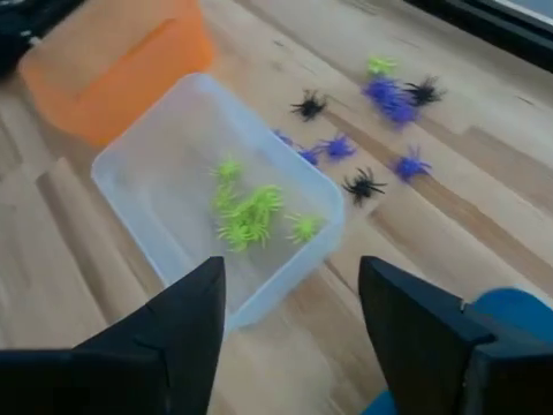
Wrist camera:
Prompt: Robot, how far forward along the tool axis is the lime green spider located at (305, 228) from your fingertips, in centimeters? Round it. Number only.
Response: 18

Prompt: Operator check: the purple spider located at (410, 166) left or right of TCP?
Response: right

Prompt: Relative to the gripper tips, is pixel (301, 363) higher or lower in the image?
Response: lower

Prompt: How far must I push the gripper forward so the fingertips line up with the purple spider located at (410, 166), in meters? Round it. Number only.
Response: 0.19

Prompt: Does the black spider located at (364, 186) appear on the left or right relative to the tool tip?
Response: right

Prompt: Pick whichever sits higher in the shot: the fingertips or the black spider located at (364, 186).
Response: the black spider located at (364, 186)

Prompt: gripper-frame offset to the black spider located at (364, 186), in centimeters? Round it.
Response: right: 7 / down: 3 / forward: 19

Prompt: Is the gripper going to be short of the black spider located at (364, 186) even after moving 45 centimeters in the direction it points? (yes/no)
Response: no

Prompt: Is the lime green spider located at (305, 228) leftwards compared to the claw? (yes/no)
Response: no

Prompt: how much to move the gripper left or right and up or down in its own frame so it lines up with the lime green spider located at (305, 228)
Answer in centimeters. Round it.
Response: right: 2 / down: 7

